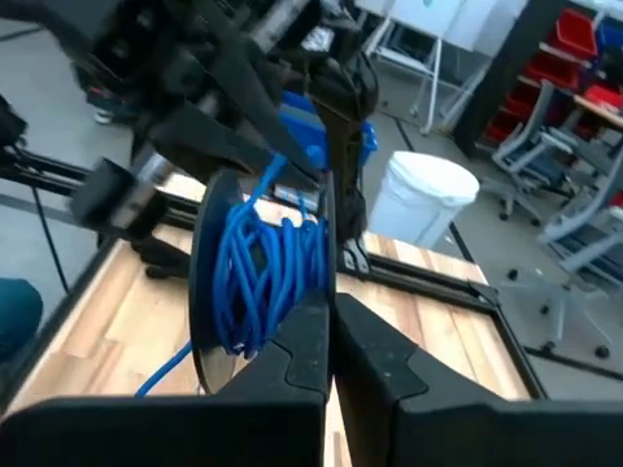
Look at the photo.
For the spot at [535, 149] versus the spot at [164, 155], closer to the camera is the spot at [164, 155].
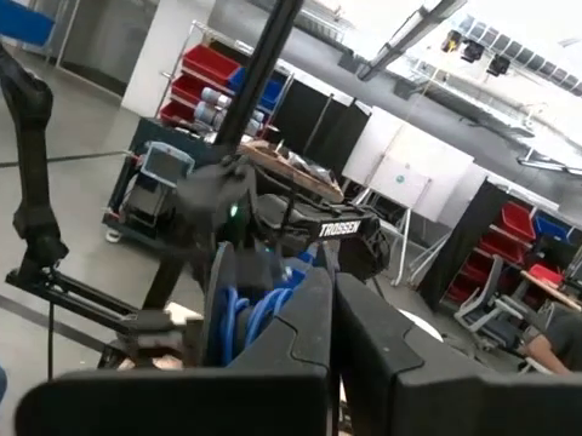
For the spot at [557, 64] versus the spot at [158, 224], closer to the camera is the spot at [158, 224].
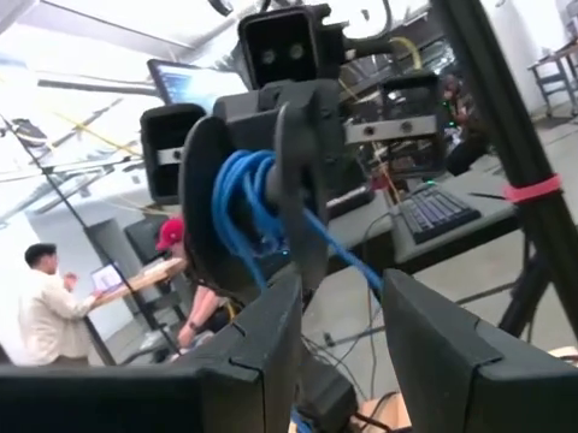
For the spot at [313, 227] versus the spot at [252, 393], closer to the camera is the spot at [252, 393].
